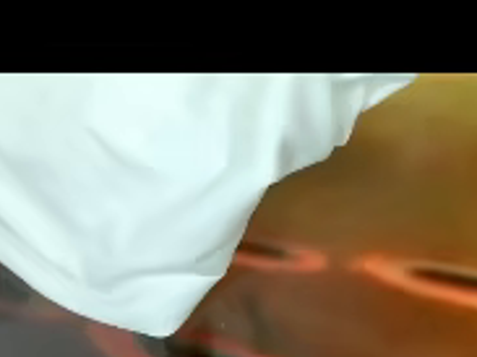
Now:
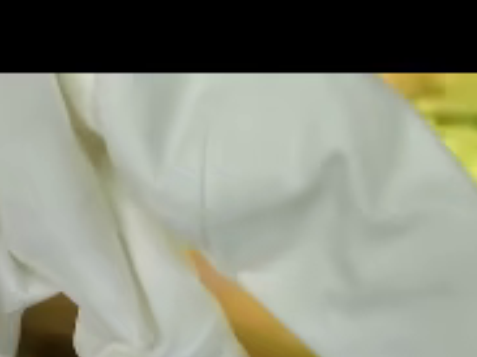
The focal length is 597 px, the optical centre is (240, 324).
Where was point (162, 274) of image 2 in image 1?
out of view
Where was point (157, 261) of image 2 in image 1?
out of view
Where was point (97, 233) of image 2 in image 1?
out of view
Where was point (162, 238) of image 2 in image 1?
out of view
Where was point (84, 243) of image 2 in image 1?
out of view
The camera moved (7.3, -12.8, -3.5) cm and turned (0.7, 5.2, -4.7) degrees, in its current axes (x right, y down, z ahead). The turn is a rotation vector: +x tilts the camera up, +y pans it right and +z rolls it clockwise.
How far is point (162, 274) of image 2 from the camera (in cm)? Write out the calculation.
Match in image 1: out of view, so can't triangulate
Estimated depth: about 27.3 cm
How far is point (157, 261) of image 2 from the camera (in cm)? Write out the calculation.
Match in image 1: out of view, so can't triangulate
Estimated depth: about 27.4 cm
